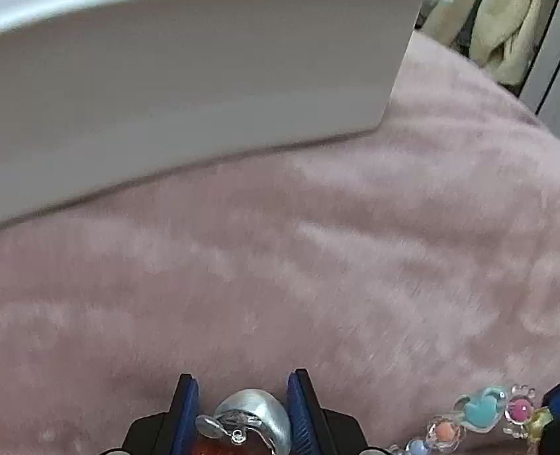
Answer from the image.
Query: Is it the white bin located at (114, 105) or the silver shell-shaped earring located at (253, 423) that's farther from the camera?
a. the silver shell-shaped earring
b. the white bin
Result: b. the white bin
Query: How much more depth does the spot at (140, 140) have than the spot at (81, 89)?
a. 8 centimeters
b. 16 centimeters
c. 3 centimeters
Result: c. 3 centimeters
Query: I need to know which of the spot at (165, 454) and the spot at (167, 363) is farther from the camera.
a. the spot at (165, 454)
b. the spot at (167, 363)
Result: b. the spot at (167, 363)
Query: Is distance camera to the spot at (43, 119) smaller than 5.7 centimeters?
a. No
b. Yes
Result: a. No
